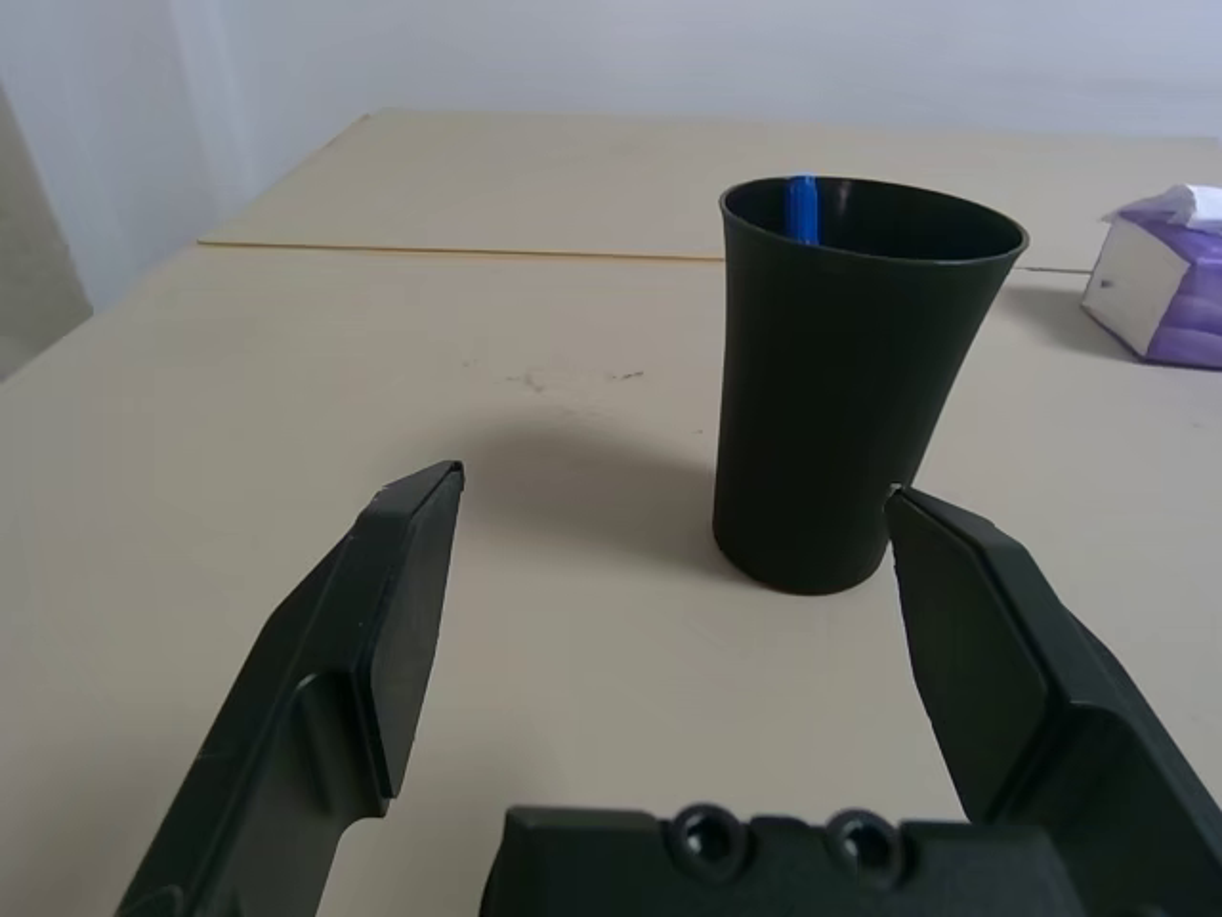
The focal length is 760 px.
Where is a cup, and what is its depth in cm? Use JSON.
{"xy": [860, 381], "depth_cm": 20.0}
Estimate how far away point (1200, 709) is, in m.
0.221
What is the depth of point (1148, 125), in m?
1.256
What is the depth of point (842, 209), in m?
0.243
